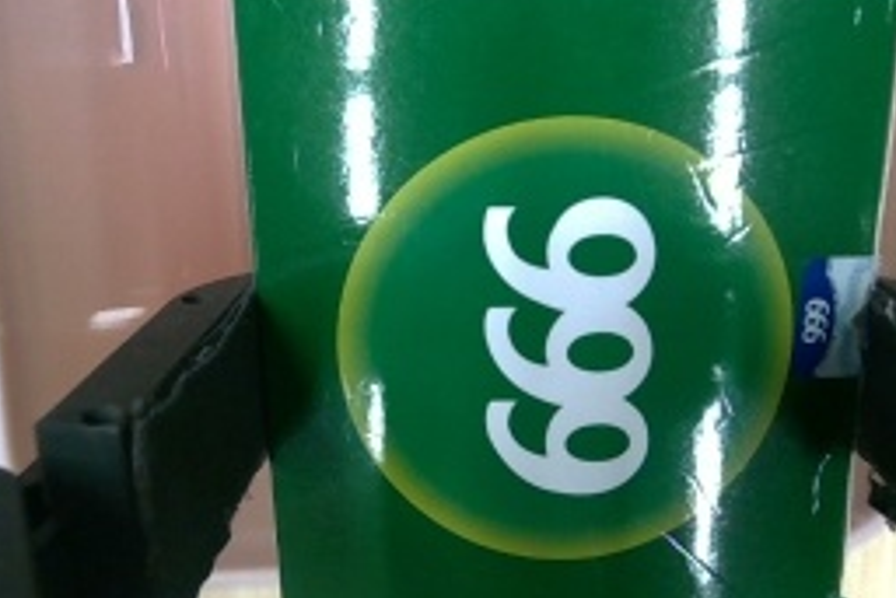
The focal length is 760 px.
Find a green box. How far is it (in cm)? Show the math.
Position in the image: (568, 148)
Endpoints: (264, 311), (852, 311)
Span in pixels = 852 - 264 = 588 px
Actual span ≈ 6.8 cm
Depth = focal length · actual span / span in pixels = 760 · 6.8 / 588 = 8.8 cm
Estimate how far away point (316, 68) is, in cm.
8.0
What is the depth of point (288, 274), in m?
0.086
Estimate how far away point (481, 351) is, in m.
0.087
